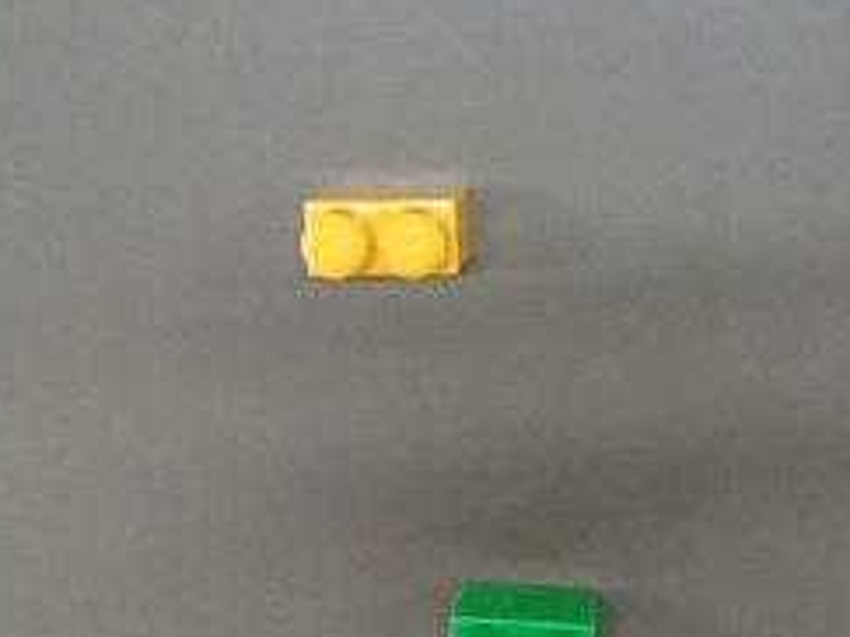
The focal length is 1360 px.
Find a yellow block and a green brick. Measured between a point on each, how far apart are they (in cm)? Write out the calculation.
Yellow block: pixel (358, 232), depth ≈ 54.3 cm
Green brick: pixel (512, 635), depth ≈ 57.9 cm
Gap in the image plane ≈ 18.2 cm
Depth gap = 57.9 - 54.3 = 3.6 cm
Total distance = √(gap in the image plane² + depth gap²) = √(18.2² + 3.6²) = 18.6 cm
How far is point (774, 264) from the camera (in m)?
0.578
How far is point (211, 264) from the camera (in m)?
0.596
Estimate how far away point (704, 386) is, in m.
0.591
